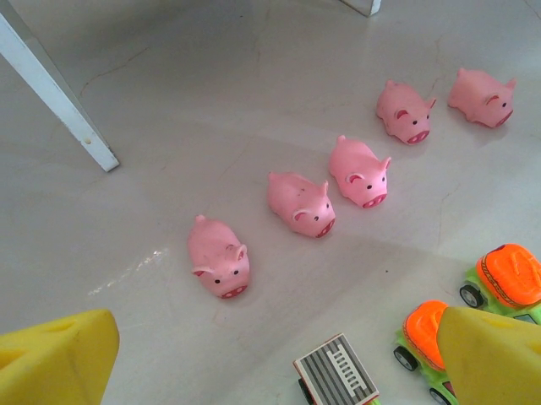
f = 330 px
Which one's closer to my fingers, the white shelf leg near (21, 48) or the orange-topped car near (502, 286)?

orange-topped car

